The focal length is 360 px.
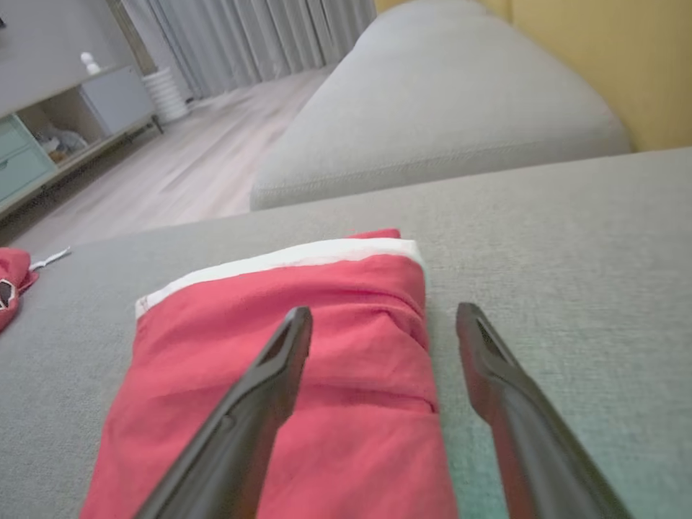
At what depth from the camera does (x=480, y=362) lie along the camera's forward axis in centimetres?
8.0

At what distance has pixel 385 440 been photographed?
11.3cm

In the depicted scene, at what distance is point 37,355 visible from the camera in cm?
28.1

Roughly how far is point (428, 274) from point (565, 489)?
0.172 metres

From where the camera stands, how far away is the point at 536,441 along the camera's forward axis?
6.0cm

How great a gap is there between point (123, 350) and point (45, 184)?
259.7 centimetres

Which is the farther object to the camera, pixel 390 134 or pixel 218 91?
pixel 218 91

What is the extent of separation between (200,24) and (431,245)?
13.199 ft

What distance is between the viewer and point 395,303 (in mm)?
144

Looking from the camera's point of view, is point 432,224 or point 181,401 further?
point 432,224

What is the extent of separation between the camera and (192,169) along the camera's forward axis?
77.46 inches

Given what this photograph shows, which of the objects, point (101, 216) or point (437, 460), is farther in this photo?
point (101, 216)

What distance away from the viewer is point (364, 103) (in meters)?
0.643

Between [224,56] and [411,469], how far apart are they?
4.111m

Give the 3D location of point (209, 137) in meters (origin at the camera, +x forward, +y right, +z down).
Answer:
(2.407, -0.860, -0.771)

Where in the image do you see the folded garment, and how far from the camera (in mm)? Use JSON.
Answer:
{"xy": [241, 325], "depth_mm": 158}

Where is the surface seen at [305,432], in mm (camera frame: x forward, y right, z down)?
(123, -14, 61)

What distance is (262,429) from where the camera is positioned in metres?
0.071
